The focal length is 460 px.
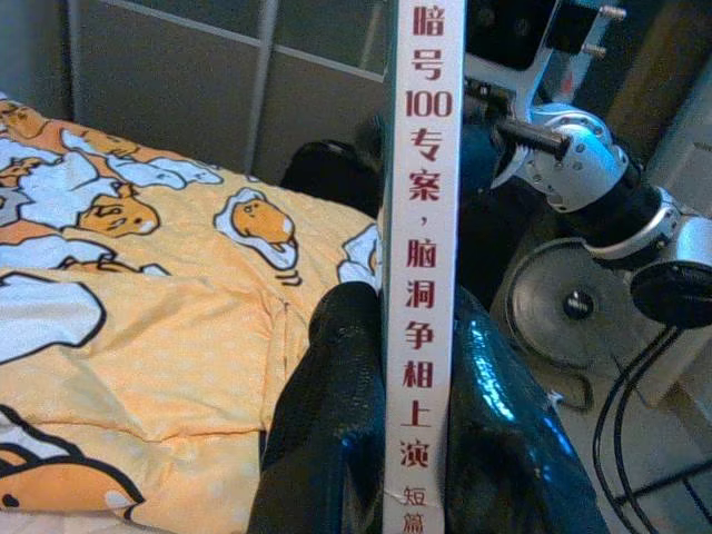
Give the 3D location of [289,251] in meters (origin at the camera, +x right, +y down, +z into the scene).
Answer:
(-0.114, -0.033, 0.741)

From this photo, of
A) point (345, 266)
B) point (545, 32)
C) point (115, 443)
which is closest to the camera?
point (545, 32)

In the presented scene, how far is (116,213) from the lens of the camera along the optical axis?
2.327 ft

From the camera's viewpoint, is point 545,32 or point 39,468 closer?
point 545,32

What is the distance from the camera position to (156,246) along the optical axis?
65.4cm

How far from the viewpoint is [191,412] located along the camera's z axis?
41.2 centimetres

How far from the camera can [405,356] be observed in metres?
0.066

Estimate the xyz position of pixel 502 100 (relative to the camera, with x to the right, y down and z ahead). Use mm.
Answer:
(68, -81, 212)

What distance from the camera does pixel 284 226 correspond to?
802 mm

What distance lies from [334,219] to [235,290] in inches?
13.02

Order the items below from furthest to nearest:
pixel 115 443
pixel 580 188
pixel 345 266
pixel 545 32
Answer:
pixel 345 266 → pixel 115 443 → pixel 580 188 → pixel 545 32

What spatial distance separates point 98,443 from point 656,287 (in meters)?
0.432

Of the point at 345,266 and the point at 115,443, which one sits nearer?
the point at 115,443

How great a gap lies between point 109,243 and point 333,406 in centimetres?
67.5

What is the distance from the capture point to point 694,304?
0.312 meters

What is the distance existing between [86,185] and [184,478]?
60.4 centimetres

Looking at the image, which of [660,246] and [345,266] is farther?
[345,266]

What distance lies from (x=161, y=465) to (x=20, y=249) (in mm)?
391

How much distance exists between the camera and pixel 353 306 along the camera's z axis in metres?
0.080

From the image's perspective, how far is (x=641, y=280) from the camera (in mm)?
325

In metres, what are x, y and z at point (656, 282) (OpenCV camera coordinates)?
(0.210, 0.006, 0.316)

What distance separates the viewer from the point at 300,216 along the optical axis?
33.54 inches

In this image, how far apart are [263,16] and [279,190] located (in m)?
0.743
